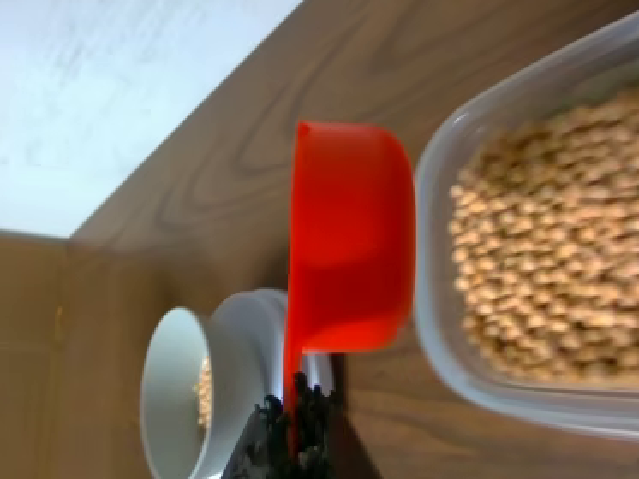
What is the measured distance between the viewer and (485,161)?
0.720ft

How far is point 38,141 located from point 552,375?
0.698m

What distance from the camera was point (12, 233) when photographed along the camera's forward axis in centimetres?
104.7

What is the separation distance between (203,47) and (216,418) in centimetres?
36.0

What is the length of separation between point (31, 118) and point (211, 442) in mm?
507

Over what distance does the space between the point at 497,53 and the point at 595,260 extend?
154mm

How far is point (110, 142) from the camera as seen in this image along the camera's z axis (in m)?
0.712

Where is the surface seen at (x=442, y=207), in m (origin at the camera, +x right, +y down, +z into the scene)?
(0.049, -0.013, 0.227)

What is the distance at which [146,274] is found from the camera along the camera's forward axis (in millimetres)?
695

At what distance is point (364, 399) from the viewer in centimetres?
34.3

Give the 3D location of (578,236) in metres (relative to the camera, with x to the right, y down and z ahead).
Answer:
(0.087, -0.001, 0.193)

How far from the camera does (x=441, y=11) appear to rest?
1.110ft

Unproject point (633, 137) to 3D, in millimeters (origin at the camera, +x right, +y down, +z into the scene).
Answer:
(100, -32, 184)

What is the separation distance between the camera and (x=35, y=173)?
0.803 meters

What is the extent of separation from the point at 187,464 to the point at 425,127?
279mm

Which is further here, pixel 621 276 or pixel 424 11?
pixel 424 11

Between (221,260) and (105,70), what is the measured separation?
234mm

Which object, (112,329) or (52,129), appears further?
(112,329)

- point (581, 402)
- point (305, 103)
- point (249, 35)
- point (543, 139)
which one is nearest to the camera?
point (581, 402)

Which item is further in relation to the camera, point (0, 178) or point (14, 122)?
point (0, 178)

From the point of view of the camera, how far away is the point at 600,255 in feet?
0.615

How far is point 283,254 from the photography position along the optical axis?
441 millimetres

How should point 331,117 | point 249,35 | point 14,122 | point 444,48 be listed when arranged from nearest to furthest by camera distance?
point 444,48 < point 331,117 < point 249,35 < point 14,122
